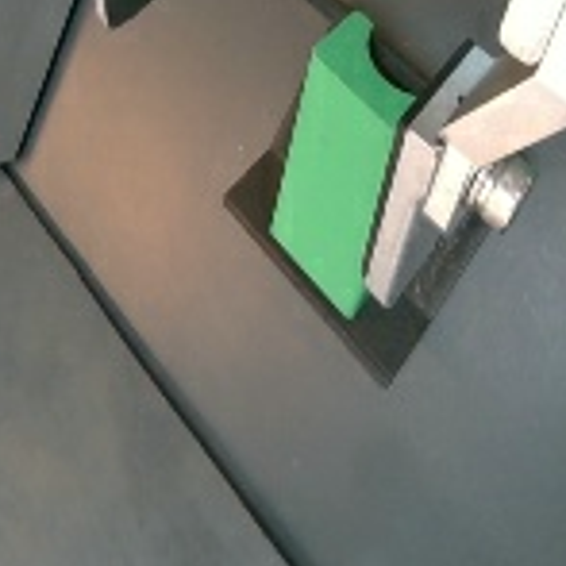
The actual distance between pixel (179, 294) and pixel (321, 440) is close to 119 millimeters.
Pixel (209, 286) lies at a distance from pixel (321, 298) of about 97 millimeters.
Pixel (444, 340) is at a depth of 342 millimeters.
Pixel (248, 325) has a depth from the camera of 389 millimeters.
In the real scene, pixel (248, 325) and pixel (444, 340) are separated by 120 millimeters, point to point.
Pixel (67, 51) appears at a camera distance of 424 millimeters.
